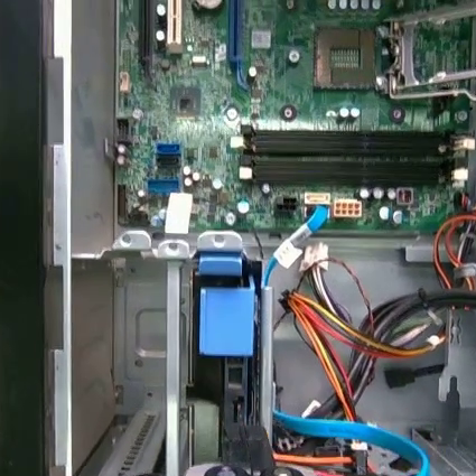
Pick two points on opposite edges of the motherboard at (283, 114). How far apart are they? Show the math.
True size ≈ 24.0 cm
Edges: (118, 114), (468, 116)
Size in the image = √((468 − 118)² + (116 − 114)²) = 350 px
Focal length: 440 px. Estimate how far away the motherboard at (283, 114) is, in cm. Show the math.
Depth = focal length × true size ÷ size in the image = 440 × 24.0 ÷ 350 = 30.2 cm
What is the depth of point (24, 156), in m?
0.16
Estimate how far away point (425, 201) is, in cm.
30.4
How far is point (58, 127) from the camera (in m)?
0.16
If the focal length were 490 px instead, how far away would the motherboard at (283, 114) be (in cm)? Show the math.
Depth = focal length × true size ÷ size in the image = 490 × 24.0 ÷ 350 = 33.6 cm
